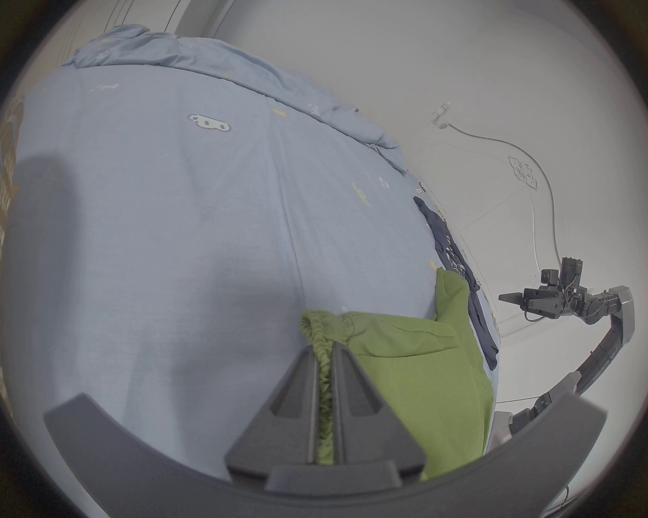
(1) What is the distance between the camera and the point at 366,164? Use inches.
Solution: 16.8 in
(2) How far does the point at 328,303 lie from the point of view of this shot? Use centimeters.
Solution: 12.8 cm
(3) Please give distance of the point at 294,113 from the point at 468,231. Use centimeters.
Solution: 97.0 cm
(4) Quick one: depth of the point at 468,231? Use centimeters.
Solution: 77.2 cm
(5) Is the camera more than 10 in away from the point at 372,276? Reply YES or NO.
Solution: NO
